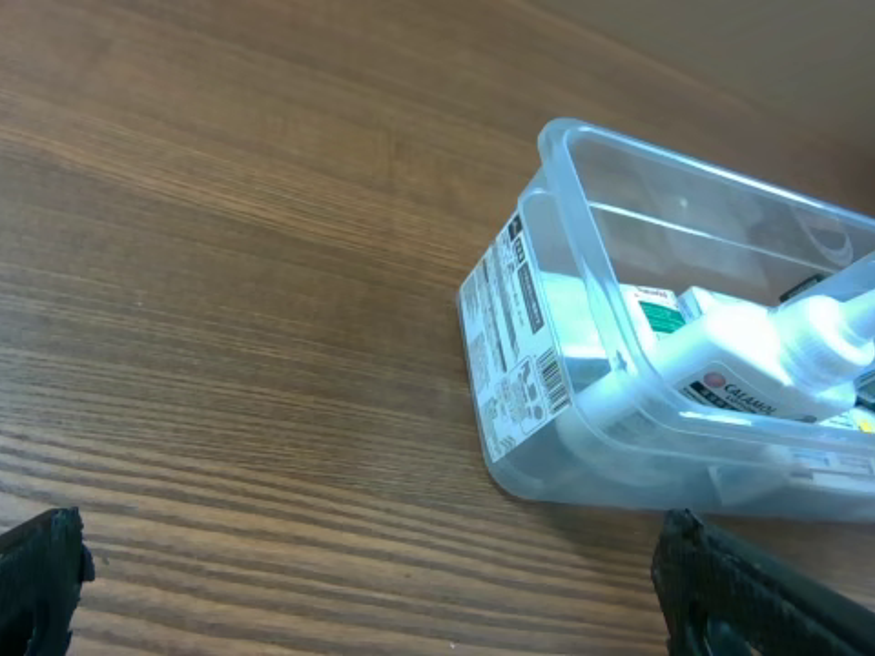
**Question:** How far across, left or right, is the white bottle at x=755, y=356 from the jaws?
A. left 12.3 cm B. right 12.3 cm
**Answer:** B. right 12.3 cm

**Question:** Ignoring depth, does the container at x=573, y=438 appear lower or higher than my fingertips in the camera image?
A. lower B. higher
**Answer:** B. higher

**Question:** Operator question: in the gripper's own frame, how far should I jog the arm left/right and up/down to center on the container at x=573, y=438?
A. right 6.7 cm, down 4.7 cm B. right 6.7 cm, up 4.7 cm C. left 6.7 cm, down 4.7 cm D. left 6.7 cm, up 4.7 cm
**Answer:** A. right 6.7 cm, down 4.7 cm

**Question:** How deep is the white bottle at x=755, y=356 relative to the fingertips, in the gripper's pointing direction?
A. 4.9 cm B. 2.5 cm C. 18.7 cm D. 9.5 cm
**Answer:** D. 9.5 cm

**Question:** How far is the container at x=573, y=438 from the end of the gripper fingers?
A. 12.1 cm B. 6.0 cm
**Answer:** A. 12.1 cm

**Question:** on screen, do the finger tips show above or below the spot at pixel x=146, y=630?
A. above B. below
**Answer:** A. above

